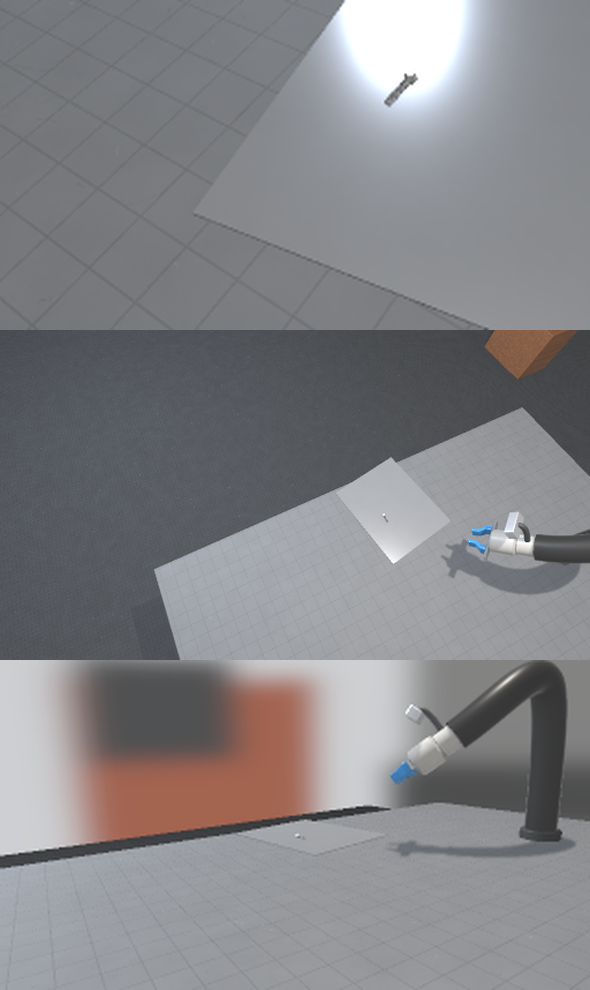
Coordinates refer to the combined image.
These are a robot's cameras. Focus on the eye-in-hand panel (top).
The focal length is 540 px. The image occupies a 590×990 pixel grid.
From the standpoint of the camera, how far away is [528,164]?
320 millimetres

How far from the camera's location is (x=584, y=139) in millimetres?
321

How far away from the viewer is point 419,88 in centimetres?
37.7

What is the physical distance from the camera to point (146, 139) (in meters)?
0.41

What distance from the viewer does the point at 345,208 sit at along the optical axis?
0.33 m

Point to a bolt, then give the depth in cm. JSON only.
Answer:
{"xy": [400, 88], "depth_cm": 37.1}

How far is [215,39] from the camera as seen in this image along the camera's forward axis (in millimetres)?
460
